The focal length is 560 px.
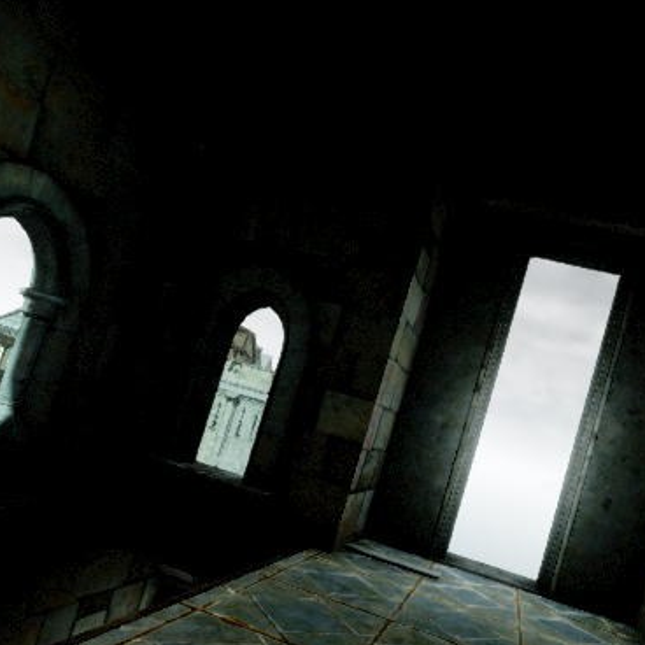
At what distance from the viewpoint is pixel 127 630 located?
2.67 m

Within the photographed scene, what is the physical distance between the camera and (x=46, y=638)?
5524 mm

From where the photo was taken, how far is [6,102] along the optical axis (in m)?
4.51

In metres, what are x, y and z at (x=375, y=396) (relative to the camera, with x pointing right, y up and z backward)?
(0.53, -0.74, -5.30)

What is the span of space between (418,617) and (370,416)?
6.43 ft

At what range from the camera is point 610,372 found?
18.9 feet

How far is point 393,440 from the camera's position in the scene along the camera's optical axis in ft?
20.9

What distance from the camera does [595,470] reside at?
5.55 m

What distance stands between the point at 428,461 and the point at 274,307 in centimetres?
240

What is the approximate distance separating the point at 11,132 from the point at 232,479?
3249 mm

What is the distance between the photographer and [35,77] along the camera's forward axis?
15.3 feet

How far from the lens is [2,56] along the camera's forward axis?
14.6 ft

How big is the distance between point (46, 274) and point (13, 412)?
1.15 metres

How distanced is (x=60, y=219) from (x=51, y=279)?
0.49m

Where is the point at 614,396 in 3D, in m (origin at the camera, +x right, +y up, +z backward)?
(3.22, -0.82, -5.68)

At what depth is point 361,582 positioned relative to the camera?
4349mm

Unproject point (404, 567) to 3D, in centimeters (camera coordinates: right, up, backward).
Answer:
(80, -242, -516)

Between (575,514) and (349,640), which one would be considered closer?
(349,640)

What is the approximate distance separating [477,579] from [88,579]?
13.3 ft
